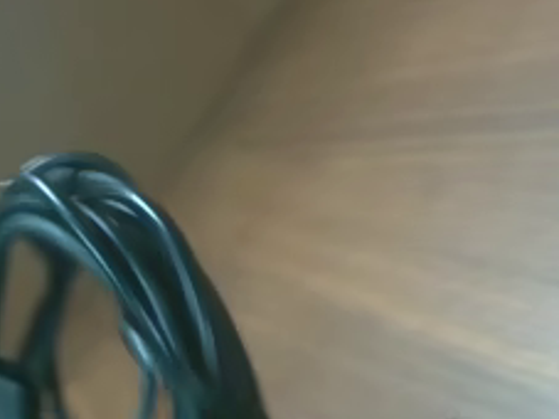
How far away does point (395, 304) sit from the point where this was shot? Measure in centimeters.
Somewhere near 46.7 centimeters.
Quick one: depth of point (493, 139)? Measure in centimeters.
48.9 centimeters from the camera.
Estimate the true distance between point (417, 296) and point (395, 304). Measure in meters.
I'd say 0.016 meters.
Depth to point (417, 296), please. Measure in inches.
18.0 inches or so.
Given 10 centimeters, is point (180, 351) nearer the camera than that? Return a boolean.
false
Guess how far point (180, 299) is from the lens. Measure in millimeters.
Around 150 millimeters.
